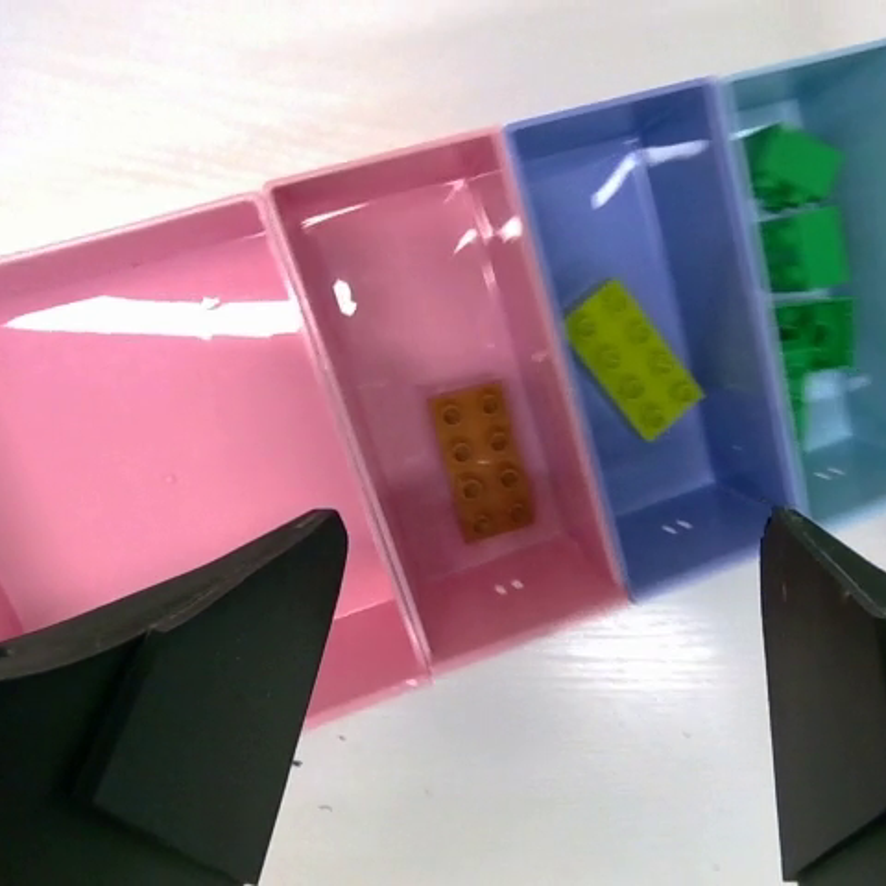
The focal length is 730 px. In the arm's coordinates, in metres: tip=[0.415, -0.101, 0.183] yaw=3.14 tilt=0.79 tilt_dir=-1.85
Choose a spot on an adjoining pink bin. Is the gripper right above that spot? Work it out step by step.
Adjoining pink bin: at (408, 244)
Spot straight below the gripper: (440, 442)
Gap right in the image ≈ -0.011 m
Gap up in the image ≈ 0.079 m
Image right, in the arm's axes = (cos(yaw), sin(yaw)) = (cos(3.14), sin(3.14)) = (-1.000, 0.002)
Image up, in the arm's axes = (-sin(yaw), cos(yaw)) = (-0.002, -1.000)
Move = gap right × image right + gap up × image up = -0.011 × (-1.000, 0.002) + 0.079 × (-0.002, -1.000) = (0.011, -0.079) m
Target = tip + move = (0.415, -0.101) + (0.011, -0.079) = (0.426, -0.180) m
Length of the move = √(0.011² + (-0.079)²) = 0.080 m
Lined up (within 0.02 m)? 0.080 ≥ 0.02, so no
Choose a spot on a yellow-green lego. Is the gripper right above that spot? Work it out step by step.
Yellow-green lego: at (617, 342)
Spot straight below the gripper: (440, 442)
Gap right in the image ≈ 0.070 m
Gap up in the image ≈ 0.041 m
Image right, in the arm's axes = (cos(yaw), sin(yaw)) = (cos(3.14), sin(3.14)) = (-1.000, 0.002)
Image up, in the arm's axes = (-sin(yaw), cos(yaw)) = (-0.002, -1.000)
Move = gap right × image right + gap up × image up = 0.070 × (-1.000, 0.002) + 0.041 × (-0.002, -1.000) = (-0.070, -0.041) m
Target = tip + move = (0.415, -0.101) + (-0.070, -0.041) = (0.345, -0.142) m
Length of the move = √((-0.070)² + (-0.041)²) = 0.081 m
Lined up (within 0.02 m)? 0.081 ≥ 0.02, so no
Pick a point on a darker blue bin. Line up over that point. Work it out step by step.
Darker blue bin: at (630, 194)
Spot straight below the gripper: (440, 442)
Gap right in the image ≈ 0.081 m
Gap up in the image ≈ 0.103 m
Image right, in the arm's axes = (cos(yaw), sin(yaw)) = (cos(3.14), sin(3.14)) = (-1.000, 0.002)
Image up, in the arm's axes = (-sin(yaw), cos(yaw)) = (-0.002, -1.000)
Move = gap right × image right + gap up × image up = 0.081 × (-1.000, 0.002) + 0.103 × (-0.002, -1.000) = (-0.081, -0.103) m
Target = tip + move = (0.415, -0.101) + (-0.081, -0.103) = (0.334, -0.204) m
Length of the move = √((-0.081)² + (-0.103)²) = 0.131 m
Lined up already (within 0.02 m)? 0.131 ≥ 0.02, so no
